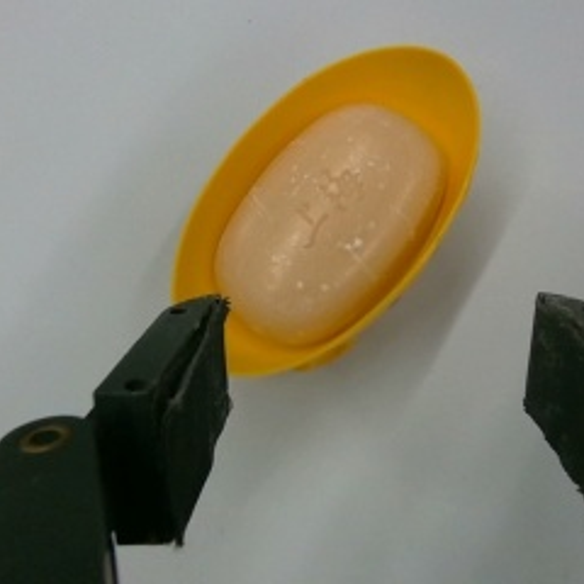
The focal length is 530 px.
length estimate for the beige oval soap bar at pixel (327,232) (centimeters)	9
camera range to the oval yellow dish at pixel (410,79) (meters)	0.19
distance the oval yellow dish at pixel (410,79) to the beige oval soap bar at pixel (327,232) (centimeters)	7
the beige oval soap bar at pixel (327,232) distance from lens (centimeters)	18
